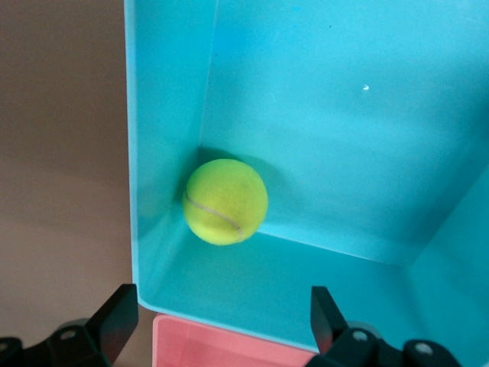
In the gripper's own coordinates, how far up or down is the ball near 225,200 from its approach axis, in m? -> 0.043 m up
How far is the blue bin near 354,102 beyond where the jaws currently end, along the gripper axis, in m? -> roughly 0.061 m
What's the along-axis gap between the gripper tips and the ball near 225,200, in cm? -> roughly 4.8 cm
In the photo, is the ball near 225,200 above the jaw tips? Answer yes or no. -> yes
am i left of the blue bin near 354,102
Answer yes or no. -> yes
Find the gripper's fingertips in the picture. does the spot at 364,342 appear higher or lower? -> lower
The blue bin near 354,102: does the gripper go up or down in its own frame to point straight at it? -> up
